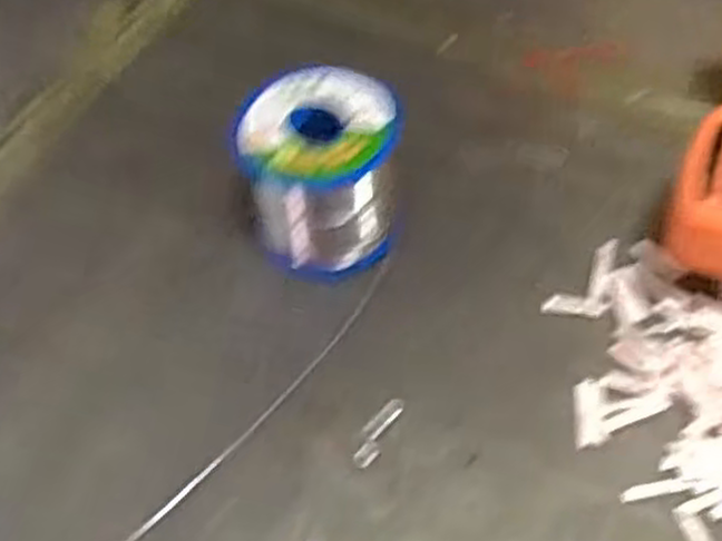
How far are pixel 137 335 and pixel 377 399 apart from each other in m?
0.11

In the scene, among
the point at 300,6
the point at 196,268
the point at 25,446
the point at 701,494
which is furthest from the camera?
the point at 300,6

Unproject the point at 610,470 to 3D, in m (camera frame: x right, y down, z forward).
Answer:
(0.097, 0.078, 0.327)

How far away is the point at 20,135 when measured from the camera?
1.472 feet

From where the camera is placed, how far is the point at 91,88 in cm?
47.1

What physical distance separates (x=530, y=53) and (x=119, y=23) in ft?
0.75

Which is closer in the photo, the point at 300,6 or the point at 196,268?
the point at 196,268

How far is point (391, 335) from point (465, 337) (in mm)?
32

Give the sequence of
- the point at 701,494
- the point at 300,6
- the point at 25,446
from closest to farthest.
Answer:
1. the point at 701,494
2. the point at 25,446
3. the point at 300,6

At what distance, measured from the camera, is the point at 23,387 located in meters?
0.36

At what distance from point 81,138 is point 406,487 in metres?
0.24

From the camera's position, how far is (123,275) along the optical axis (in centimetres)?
39.7

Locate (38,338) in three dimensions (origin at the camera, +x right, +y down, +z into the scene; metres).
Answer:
(-0.133, 0.029, 0.371)

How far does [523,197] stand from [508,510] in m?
0.16

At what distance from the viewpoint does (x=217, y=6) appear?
1.649 ft

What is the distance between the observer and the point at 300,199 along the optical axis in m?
0.37

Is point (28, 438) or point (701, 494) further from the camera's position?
point (28, 438)

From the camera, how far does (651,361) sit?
0.35m

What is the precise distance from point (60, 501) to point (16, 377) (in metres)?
0.05

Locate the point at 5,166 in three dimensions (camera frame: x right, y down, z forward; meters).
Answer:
(-0.170, -0.050, 0.435)

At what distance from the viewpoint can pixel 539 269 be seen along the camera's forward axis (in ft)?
1.27

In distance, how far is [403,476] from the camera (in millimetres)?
334

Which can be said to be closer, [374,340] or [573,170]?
[374,340]
